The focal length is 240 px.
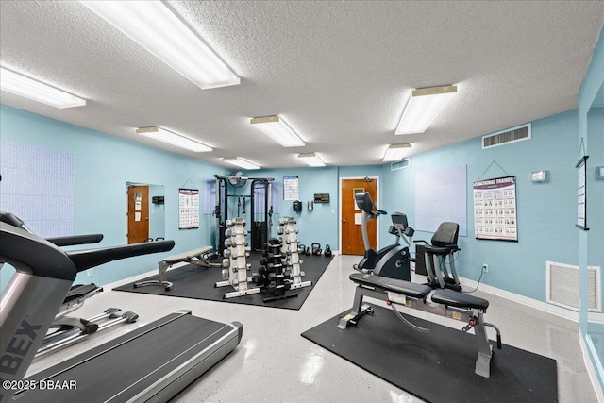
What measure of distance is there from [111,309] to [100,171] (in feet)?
7.45

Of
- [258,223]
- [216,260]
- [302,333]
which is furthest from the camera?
[258,223]

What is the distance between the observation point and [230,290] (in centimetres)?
390

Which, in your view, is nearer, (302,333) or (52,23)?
(52,23)

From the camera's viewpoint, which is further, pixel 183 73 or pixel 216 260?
pixel 216 260

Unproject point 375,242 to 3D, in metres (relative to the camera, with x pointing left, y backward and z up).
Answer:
(-2.02, -6.67, -1.12)

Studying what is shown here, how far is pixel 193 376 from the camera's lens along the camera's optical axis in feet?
6.01

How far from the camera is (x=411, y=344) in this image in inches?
92.1

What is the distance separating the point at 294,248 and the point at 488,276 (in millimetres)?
3089

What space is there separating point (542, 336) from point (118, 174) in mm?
6202

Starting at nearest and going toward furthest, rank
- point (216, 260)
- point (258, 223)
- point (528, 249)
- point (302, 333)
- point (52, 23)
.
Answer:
1. point (52, 23)
2. point (302, 333)
3. point (528, 249)
4. point (216, 260)
5. point (258, 223)

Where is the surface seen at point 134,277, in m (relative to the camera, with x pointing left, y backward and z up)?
(3.05, -4.39, -1.38)

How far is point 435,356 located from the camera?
216 centimetres

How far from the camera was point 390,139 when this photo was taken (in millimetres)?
4145

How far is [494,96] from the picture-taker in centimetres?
259

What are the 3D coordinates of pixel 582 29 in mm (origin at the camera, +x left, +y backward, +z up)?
(-1927, -1654, 1179)

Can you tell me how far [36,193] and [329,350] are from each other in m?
4.02

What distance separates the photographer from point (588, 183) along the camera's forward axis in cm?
233

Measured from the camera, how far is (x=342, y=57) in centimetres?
194

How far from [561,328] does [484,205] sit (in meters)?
1.80

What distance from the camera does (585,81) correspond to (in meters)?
2.22

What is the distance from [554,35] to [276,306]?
12.0 feet
